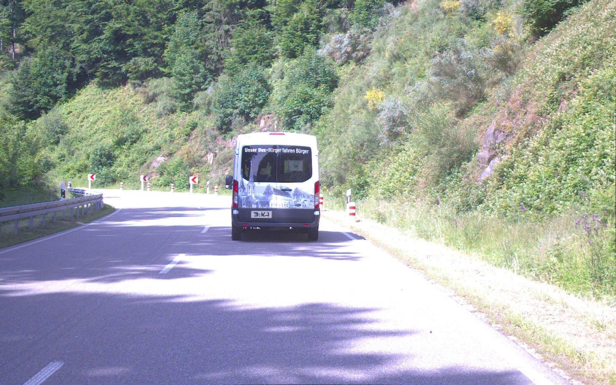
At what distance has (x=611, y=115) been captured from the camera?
74.7ft

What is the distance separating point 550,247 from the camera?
17.8 meters

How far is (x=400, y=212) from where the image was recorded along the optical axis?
3681 cm

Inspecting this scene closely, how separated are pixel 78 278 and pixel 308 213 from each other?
8627 millimetres

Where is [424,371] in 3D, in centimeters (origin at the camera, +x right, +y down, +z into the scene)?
(92, 142, 859)

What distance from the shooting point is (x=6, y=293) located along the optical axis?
1418 centimetres

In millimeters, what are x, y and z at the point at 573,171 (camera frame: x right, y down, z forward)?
(5619, -366, 23054)

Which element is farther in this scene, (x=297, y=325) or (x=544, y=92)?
(x=544, y=92)

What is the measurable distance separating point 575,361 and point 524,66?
29726mm

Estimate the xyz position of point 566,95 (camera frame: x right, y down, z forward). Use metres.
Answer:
(6.82, -2.42, 28.76)

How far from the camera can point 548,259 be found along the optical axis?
1733 centimetres

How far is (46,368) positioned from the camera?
8.59 metres

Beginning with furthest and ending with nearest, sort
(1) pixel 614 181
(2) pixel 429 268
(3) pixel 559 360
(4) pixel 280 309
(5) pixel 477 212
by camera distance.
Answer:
(5) pixel 477 212 > (1) pixel 614 181 > (2) pixel 429 268 > (4) pixel 280 309 > (3) pixel 559 360

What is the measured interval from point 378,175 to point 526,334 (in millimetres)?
44014

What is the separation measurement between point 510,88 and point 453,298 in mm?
24378

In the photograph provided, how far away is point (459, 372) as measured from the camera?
28.1 feet

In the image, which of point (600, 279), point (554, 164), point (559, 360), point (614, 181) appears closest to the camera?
point (559, 360)

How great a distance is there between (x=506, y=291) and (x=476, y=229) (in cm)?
1113

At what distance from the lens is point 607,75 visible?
25952mm

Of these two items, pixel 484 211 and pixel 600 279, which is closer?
pixel 600 279

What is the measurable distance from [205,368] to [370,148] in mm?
49315

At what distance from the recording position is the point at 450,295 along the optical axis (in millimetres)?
13965
